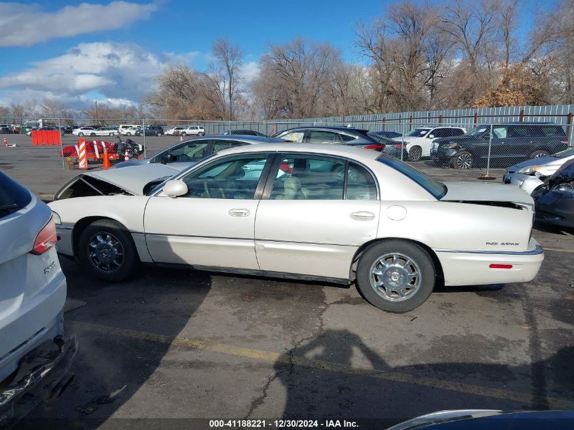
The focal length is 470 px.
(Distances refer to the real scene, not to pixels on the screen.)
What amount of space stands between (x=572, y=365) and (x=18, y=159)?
23.6m

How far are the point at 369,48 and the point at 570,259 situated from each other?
1676 inches

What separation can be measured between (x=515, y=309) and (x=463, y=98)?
43441mm

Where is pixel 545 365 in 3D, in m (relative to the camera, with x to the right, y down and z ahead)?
(2.00, 1.16, 3.64)

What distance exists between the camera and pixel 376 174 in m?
4.53

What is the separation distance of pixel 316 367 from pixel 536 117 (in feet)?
80.4

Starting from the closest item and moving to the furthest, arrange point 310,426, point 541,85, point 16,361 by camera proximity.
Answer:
point 16,361, point 310,426, point 541,85

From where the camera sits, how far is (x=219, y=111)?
67188 mm

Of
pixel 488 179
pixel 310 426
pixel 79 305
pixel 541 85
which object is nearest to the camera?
pixel 310 426

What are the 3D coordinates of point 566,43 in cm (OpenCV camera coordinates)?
(2034, -1252, 3419)

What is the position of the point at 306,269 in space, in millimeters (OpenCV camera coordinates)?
(187, 535, 4617)

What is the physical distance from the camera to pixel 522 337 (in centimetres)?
409

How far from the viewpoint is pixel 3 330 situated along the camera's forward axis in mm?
2260

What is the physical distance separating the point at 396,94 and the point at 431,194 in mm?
45112

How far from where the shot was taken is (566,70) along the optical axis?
1374 inches

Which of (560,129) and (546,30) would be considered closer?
(560,129)

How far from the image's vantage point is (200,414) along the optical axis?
303 centimetres

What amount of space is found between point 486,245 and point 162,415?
3043 mm

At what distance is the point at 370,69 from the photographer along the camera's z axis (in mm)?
48031

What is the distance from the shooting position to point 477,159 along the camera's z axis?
57.3ft

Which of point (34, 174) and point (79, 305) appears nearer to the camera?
point (79, 305)

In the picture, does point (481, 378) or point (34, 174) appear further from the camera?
point (34, 174)

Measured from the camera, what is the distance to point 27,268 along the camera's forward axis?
2516 millimetres
